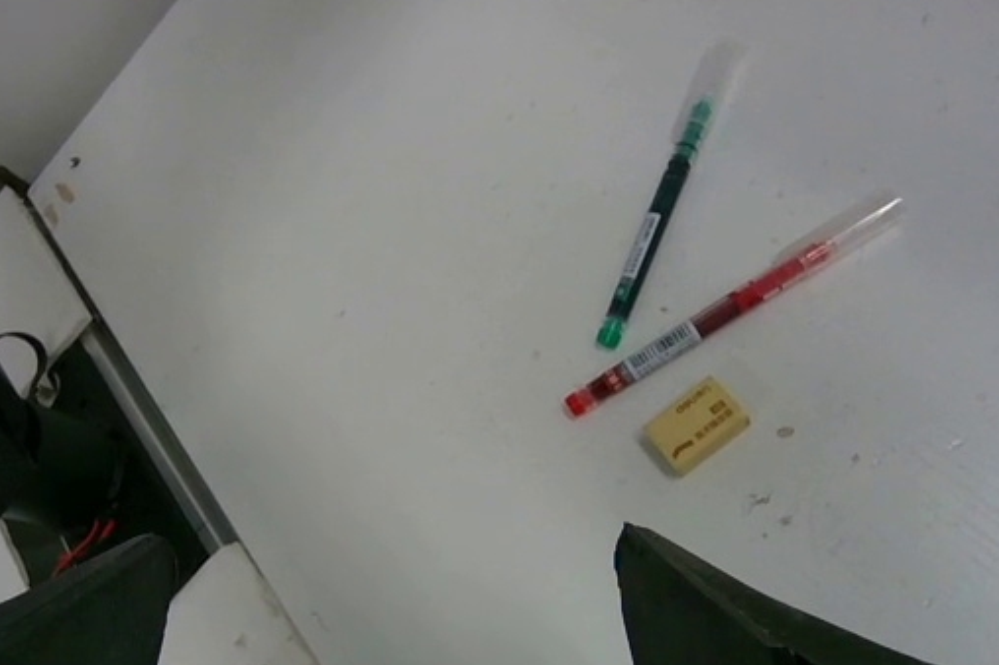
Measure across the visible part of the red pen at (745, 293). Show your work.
True size ≈ 14.3 cm
Endpoints: (565, 404), (901, 199)
Size in pixels = sqrt((901 - 565)^2 + (404 - 199)^2) = 394 px
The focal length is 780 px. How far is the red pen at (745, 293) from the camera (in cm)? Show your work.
Depth = focal length * true size / size in pixels = 780 * 14.3 / 394 = 28.3 cm
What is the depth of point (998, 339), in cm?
25.6
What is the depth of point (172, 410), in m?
0.443
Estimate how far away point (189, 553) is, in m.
0.405
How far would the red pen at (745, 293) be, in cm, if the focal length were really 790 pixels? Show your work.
Depth = focal length * true size / size in pixels = 790 * 14.3 / 394 = 28.7 cm
